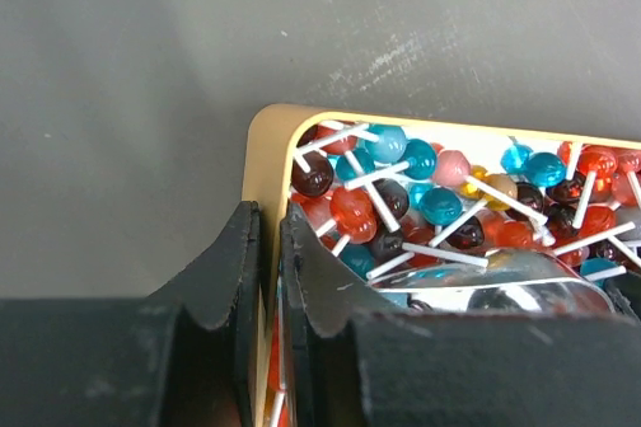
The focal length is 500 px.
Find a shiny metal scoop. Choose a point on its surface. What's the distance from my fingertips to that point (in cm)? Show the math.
Where the fingertips would meet: at (271, 214), depth ≈ 14.9 cm
Shiny metal scoop: at (520, 282), depth ≈ 15.0 cm
Forward = object depth - fingertip depth = 15.0 - 14.9 = 0.1 cm
Right of the fingertips ≈ 7.6 cm
Down from the fingertips ≈ 2.1 cm
Straight-line distance = sqrt(forward^2 + right^2 + down^2) = sqrt(0.1^2 + 7.6^2 + 2.1^2) = 7.9 cm
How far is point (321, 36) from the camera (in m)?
0.17
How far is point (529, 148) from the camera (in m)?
0.18
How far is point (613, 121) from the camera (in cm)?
20.9
